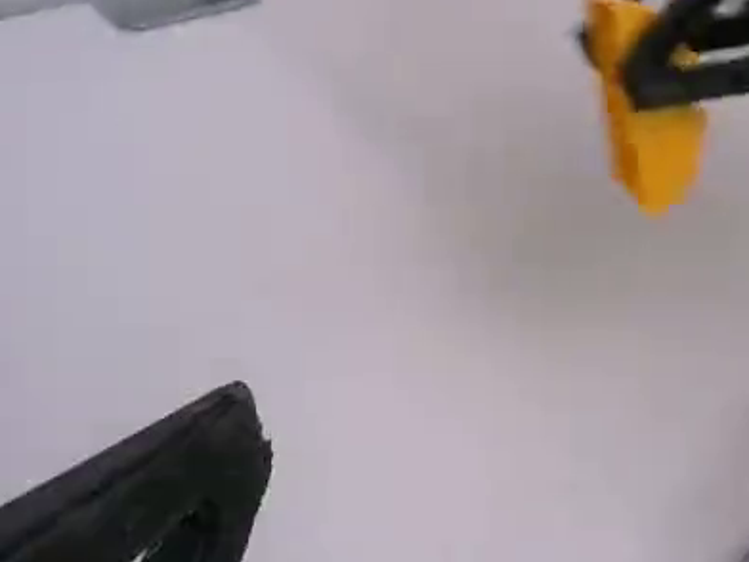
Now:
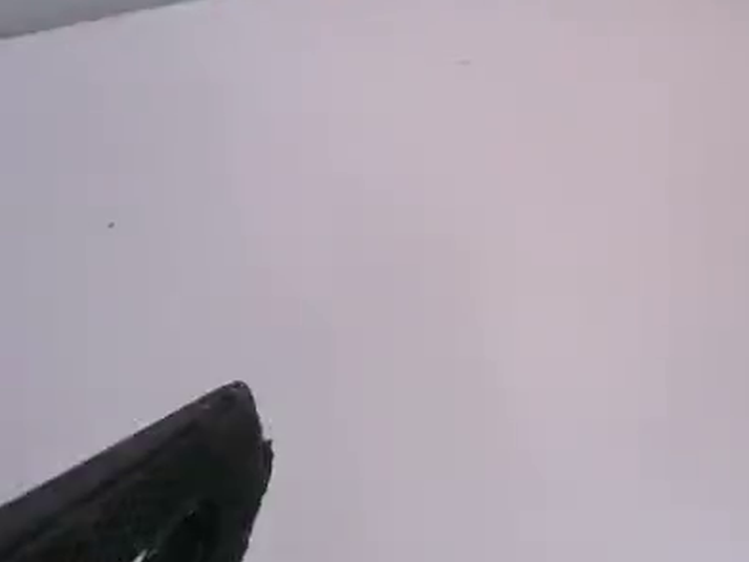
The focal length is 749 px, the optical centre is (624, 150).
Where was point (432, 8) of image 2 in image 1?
[107, 64]
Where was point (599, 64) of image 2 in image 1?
[309, 113]
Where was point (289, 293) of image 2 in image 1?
out of view
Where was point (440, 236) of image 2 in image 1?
[107, 327]
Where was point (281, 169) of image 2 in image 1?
out of view
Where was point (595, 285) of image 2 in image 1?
[298, 357]
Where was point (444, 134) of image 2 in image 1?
[117, 208]
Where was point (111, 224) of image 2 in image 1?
out of view
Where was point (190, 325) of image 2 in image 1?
out of view
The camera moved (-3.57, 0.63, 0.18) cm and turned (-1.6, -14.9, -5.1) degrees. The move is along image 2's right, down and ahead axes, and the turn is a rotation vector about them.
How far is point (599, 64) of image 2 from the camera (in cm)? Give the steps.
In image 1: (309, 113)
Lens distortion: small
Without the rotation = (309, 113) rotated by (1.6, 14.9, 5.1) degrees = (524, 77)
Disparity in x = 524 - 599 = -75 px
Pixels from centre = 524 - 624 = -100 px
Depth = (focal length * move right - pixels from centre * move ahead) / disparity = (749 * (-3.57) - (-100) * 0.18) / (-75) = (-2673.93 - (-18)) / (-75) = -2655.93 / (-75) = 35.4 cm
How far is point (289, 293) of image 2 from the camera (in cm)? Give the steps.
In image 1: out of view, so can't triangulate
Estimated depth: about 24.1 cm
